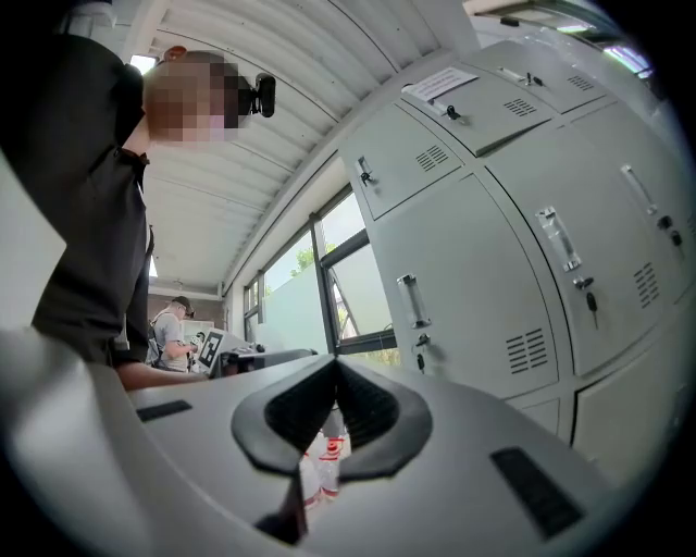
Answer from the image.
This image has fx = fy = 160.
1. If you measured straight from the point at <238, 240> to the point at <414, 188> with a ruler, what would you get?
290cm
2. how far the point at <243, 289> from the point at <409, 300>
387cm
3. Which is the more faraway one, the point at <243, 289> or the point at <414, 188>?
The point at <243, 289>
